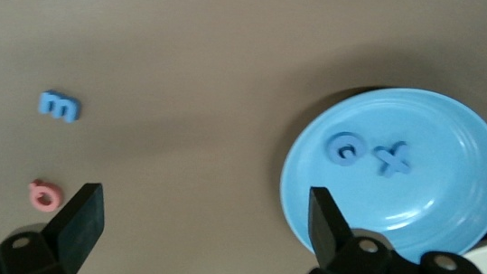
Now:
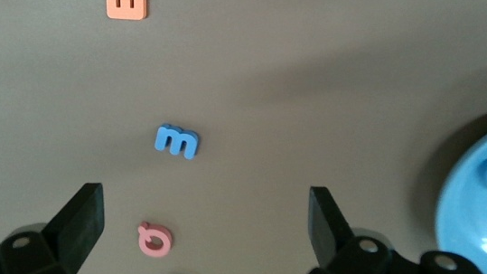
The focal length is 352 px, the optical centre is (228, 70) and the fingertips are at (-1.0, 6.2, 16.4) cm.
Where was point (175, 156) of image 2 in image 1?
[57, 119]
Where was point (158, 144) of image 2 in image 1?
[41, 108]
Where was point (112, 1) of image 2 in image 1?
out of view
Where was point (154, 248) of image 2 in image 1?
[44, 203]
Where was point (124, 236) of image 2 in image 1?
[17, 193]
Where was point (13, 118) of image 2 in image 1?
out of view
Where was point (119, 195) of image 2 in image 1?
[10, 155]
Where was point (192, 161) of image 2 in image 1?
[73, 124]
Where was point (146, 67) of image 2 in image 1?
[30, 38]
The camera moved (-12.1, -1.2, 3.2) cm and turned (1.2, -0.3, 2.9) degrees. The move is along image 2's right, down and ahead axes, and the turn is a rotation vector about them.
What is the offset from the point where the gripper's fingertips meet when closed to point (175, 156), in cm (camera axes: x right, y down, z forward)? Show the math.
Match in image 1: (57, 119)
Lens distortion: small
Without the rotation = (57, 119) rotated by (-1.2, 0.3, -2.9) degrees = (62, 135)
Shift in x = 62 − 175 = -113 px
Pixels from centre = 62 − 228 = -166 px
Depth = (focal length × move right − pixels from centre × move ahead) ÷ shift = (352 × (-12.1) − (-166) × 3.2) ÷ (-113) = (-4259.2 − (-531.2)) ÷ (-113) = -3728 ÷ (-113) = 33.0 cm
Right of the camera = (x − centre x) × depth ÷ focal length = (175 − 228) × 33.0 ÷ 352 = -5.0 cm
Down from the camera = (y − centre y) × depth ÷ focal length = (156 − 70) × 33.0 ÷ 352 = 8.1 cm
Offset = (right, down, depth) − fingertips = (-5.0, 8.1, 33.0) − (-1.0, 6.2, 16.4) = (-4.0, 1.9, 16.6) cm
Would closing now pinch that exact spot? no
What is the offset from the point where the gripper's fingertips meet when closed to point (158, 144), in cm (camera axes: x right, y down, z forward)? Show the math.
Match in image 1: (41, 108)
Lens distortion: small
Without the rotation = (41, 108) rotated by (-1.2, 0.3, -2.9) degrees = (45, 125)
Shift in x = 45 − 158 = -113 px
Pixels from centre = 45 − 228 = -183 px
Depth = (focal length × move right − pixels from centre × move ahead) ÷ shift = (352 × (-12.1) − (-183) × 3.2) ÷ (-113) = (-4259.2 − (-585.6)) ÷ (-113) = -3673.6 ÷ (-113) = 32.5 cm
Right of the camera = (x − centre x) × depth ÷ focal length = (158 − 228) × 32.5 ÷ 352 = -6.5 cm
Down from the camera = (y − centre y) × depth ÷ focal length = (144 − 70) × 32.5 ÷ 352 = 6.8 cm
Offset = (right, down, depth) − fingertips = (-6.5, 6.8, 32.5) − (-1.0, 6.2, 16.4) = (-5.5, 0.6, 16.1) cm
Would closing now pinch that exact spot? no
